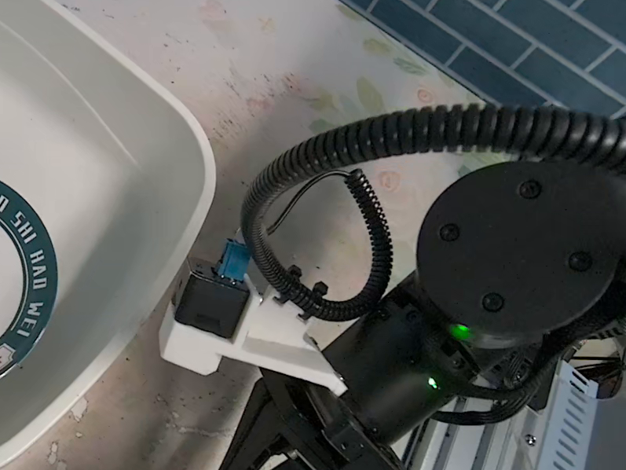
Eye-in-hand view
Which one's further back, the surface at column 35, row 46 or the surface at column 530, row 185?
surface at column 35, row 46
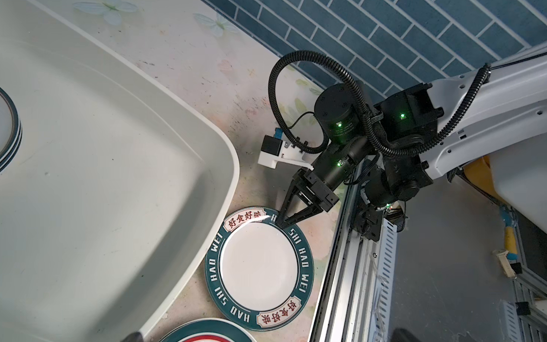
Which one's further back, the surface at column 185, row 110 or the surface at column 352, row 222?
surface at column 352, row 222
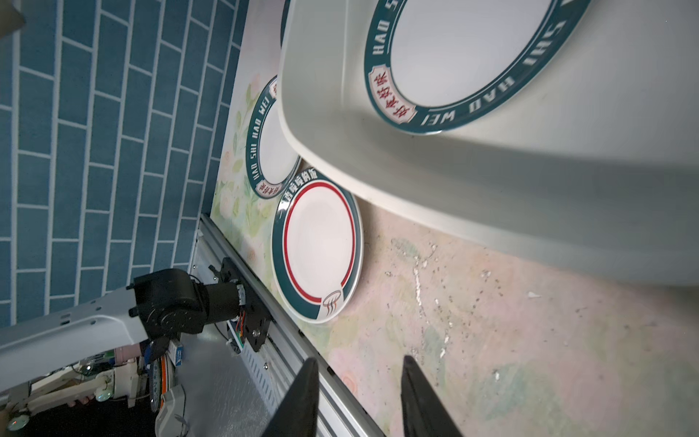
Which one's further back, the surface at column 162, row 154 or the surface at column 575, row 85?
surface at column 162, row 154
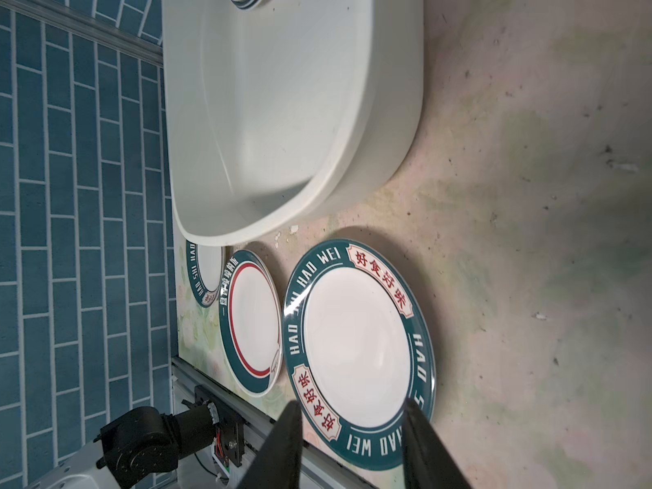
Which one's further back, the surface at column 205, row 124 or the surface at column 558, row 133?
surface at column 205, row 124
